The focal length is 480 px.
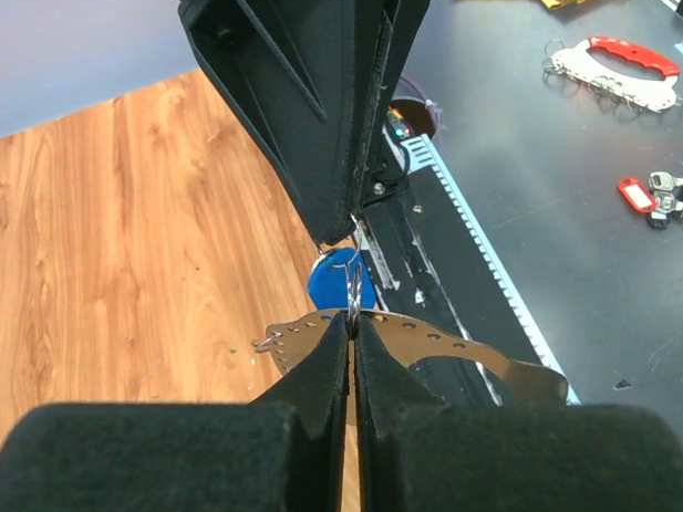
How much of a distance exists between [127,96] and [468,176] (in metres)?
0.519

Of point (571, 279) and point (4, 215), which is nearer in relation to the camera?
point (571, 279)

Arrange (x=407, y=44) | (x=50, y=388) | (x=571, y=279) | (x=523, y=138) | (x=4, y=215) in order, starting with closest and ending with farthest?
(x=407, y=44) < (x=571, y=279) < (x=50, y=388) < (x=523, y=138) < (x=4, y=215)

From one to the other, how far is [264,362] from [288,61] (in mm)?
384

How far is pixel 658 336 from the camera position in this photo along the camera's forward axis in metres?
0.422

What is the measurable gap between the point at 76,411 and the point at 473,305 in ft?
1.501

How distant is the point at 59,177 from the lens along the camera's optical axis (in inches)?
25.99

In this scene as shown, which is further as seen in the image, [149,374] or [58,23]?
[58,23]

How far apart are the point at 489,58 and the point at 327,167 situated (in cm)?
58.6

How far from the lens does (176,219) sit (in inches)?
23.13

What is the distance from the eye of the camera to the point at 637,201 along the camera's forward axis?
48.5cm

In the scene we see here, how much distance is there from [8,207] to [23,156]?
9.1cm

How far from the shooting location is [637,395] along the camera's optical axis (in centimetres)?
40.2

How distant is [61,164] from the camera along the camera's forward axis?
67.3 centimetres

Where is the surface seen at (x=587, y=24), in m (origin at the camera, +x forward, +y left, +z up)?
(0.635, -0.332, 0.312)

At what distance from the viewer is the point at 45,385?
506mm

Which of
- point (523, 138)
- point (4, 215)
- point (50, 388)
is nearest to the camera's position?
point (50, 388)

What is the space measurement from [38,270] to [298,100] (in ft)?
1.880

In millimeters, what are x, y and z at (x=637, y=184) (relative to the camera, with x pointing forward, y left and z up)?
(496, -314, 76)

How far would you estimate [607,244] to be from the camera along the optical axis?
1.559ft

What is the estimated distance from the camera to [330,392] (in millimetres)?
87

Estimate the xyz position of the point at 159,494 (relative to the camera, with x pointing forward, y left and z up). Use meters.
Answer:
(0.031, 0.012, -0.016)
